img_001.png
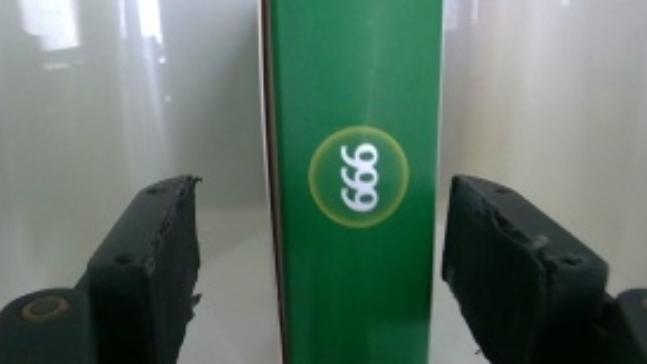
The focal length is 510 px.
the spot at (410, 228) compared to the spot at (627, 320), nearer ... the spot at (627, 320)
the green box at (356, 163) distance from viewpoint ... 3.4 inches
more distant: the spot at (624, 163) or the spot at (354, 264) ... the spot at (624, 163)
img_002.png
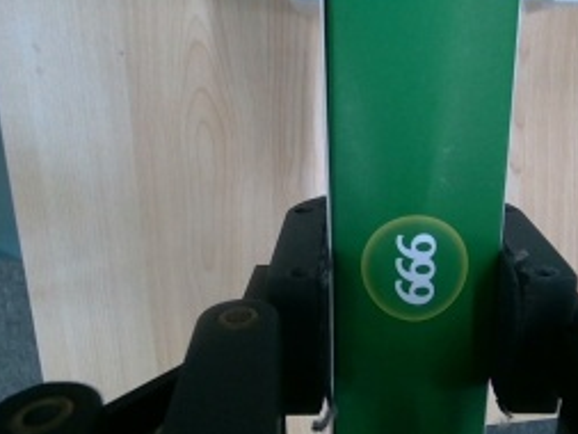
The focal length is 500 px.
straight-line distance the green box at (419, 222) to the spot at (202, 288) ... 12.1 inches
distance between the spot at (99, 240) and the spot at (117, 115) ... 3.5 inches
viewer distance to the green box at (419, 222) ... 3.1 inches
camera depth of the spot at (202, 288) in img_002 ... 14.6 inches
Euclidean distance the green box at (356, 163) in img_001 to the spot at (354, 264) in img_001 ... 0.9 inches
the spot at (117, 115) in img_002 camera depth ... 13.5 inches
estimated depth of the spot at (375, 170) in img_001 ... 3.2 inches
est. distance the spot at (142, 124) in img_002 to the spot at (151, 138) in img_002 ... 0.4 inches
